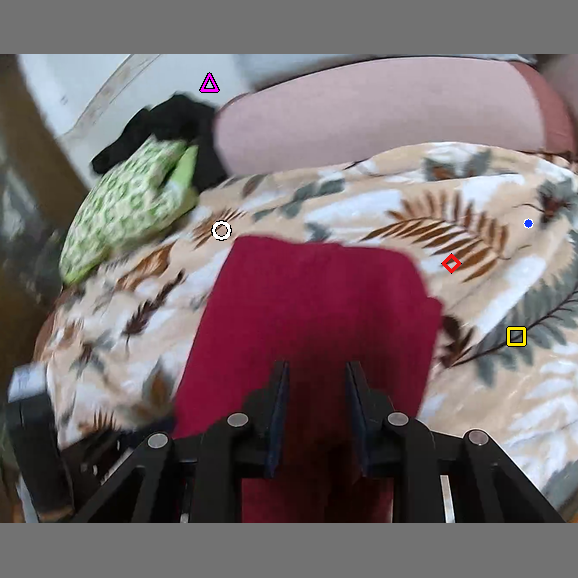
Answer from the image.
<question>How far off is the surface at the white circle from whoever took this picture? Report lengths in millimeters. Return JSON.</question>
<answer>{"value_mm": 414}</answer>
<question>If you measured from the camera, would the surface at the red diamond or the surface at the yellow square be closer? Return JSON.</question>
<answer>{"value": "surface at the yellow square"}</answer>
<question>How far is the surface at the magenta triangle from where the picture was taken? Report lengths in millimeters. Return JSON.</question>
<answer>{"value_mm": 602}</answer>
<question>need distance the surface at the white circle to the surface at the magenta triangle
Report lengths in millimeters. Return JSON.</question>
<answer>{"value_mm": 576}</answer>
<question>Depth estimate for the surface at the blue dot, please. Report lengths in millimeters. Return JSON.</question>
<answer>{"value_mm": 209}</answer>
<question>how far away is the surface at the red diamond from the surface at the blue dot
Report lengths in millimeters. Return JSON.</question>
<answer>{"value_mm": 126}</answer>
